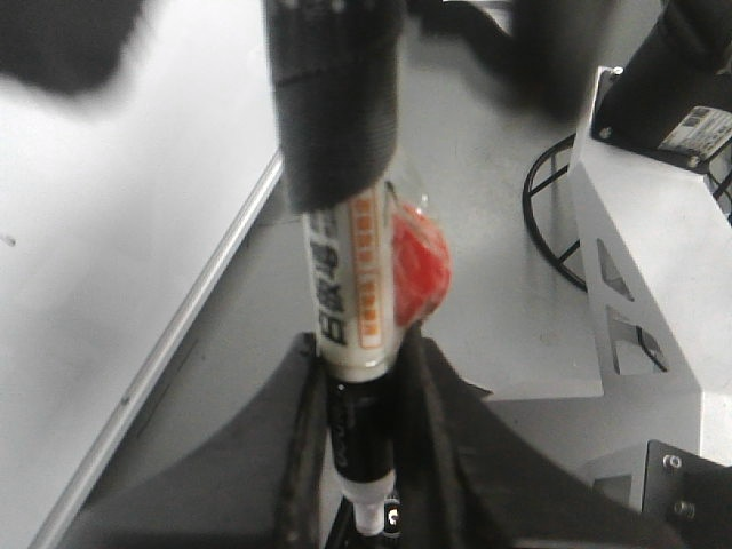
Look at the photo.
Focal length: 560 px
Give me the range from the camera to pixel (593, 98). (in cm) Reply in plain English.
I'd estimate 48.8 cm.
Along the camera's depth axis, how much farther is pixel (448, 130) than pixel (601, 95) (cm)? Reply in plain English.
Roughly 99.8 cm.
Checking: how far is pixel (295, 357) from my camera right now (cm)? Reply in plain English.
I'd say 10.9 cm.
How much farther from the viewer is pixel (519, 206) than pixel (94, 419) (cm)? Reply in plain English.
Just about 101.0 cm.
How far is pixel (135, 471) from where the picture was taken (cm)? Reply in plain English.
Somewhere near 98.3 cm.
